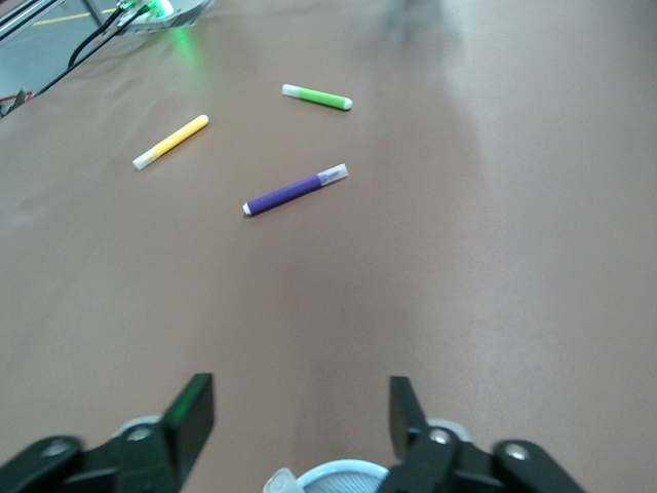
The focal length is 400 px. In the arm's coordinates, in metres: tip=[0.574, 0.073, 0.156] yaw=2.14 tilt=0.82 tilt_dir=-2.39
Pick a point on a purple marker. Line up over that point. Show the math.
Purple marker: at (272, 199)
Where the gripper would land: (360, 466)
Error right in the picture ≈ -0.084 m
Error up in the picture ≈ 0.284 m
Picture right, in the arm's axes = (cos(yaw), sin(yaw)) = (cos(2.14), sin(2.14)) = (-0.539, 0.842)
Picture up, in the arm's axes = (-sin(yaw), cos(yaw)) = (-0.842, -0.539)
Move = error right · picture right + error up · picture up = -0.084 · (-0.539, 0.842) + 0.284 · (-0.842, -0.539) = (-0.194, -0.224) m
Goal = tip + move = (0.574, 0.073) + (-0.194, -0.224) = (0.380, -0.151) m
Length of the move = √((-0.194)² + (-0.224)²) = 0.296 m
Lined up to begin with (within 0.02 m)? 0.296 ≥ 0.02, so no
